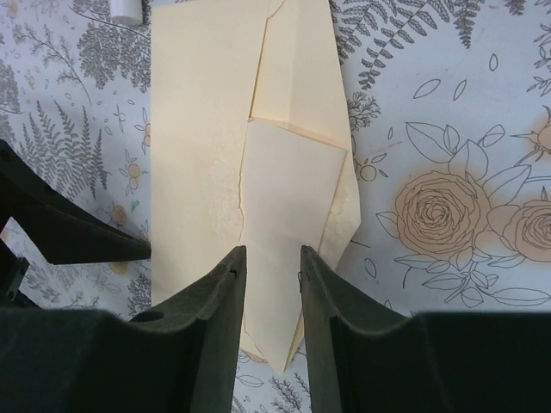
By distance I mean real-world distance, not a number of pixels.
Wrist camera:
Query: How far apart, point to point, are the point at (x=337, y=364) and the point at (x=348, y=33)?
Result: 0.155 metres
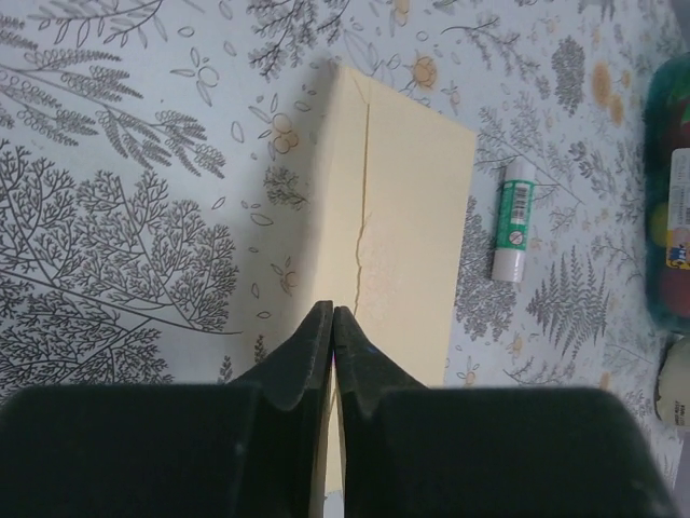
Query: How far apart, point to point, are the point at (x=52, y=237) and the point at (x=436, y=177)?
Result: 0.199 metres
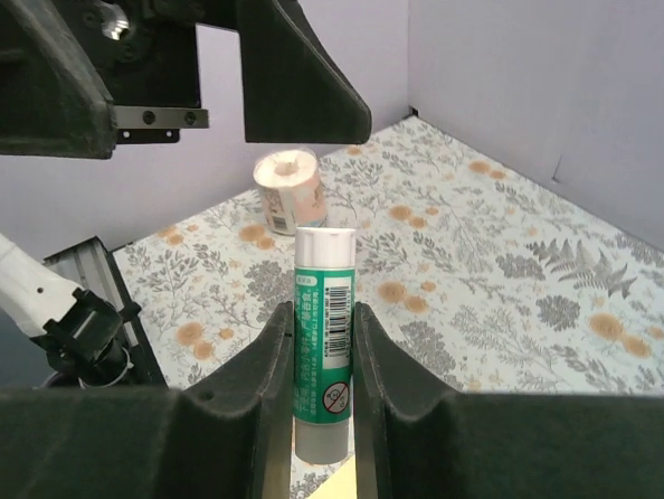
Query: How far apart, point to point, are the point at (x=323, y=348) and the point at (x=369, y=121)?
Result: 0.086 metres
